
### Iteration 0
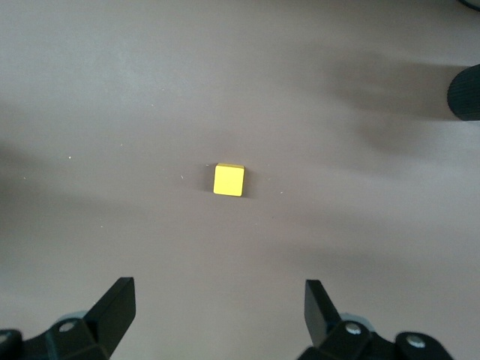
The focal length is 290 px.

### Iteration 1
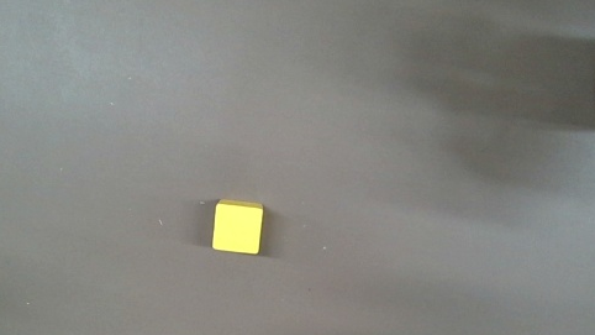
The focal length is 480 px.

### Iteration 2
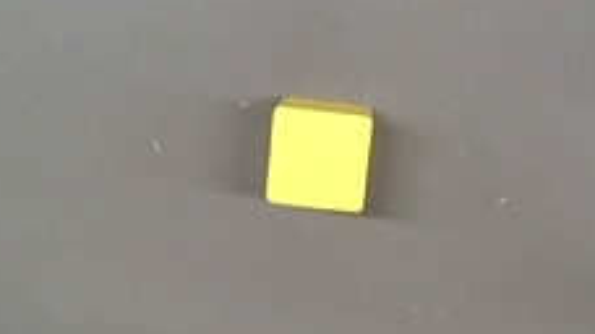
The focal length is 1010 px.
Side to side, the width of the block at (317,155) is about 5.3 centimetres.
